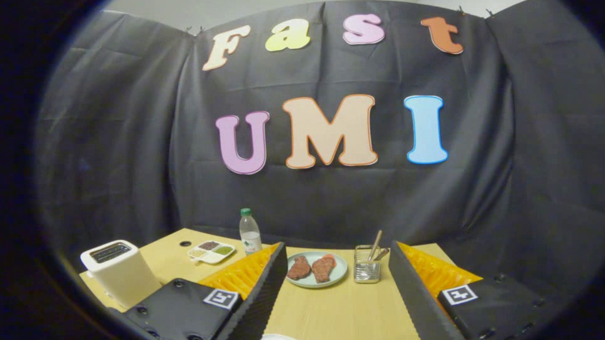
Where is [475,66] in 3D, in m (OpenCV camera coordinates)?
(0.728, -0.540, 0.551)

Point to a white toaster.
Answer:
(120,272)

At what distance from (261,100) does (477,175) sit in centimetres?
99.0

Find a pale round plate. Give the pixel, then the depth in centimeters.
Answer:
(312, 283), 50.8 centimeters

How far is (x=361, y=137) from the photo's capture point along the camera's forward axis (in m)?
0.750

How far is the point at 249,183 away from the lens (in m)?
0.924

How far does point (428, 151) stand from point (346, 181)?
349 millimetres

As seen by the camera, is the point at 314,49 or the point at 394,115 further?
the point at 314,49

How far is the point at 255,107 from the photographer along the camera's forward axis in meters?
0.882

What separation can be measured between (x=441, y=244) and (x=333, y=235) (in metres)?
0.474

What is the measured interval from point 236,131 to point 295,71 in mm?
410

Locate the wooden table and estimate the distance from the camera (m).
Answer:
(361,315), 0.354 m

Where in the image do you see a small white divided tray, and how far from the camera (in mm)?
[210, 251], 675 mm

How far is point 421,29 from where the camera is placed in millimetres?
609

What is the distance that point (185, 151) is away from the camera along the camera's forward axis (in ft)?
3.380

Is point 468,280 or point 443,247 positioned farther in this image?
point 443,247

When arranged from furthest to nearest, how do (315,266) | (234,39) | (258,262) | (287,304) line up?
(234,39) > (315,266) > (287,304) > (258,262)

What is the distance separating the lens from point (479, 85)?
1.832ft

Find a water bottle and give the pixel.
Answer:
(249,232)

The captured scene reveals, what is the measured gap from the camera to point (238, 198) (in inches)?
37.49

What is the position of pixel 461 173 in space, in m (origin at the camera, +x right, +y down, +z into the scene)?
(0.595, 0.016, 0.614)

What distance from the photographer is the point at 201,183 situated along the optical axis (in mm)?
1004
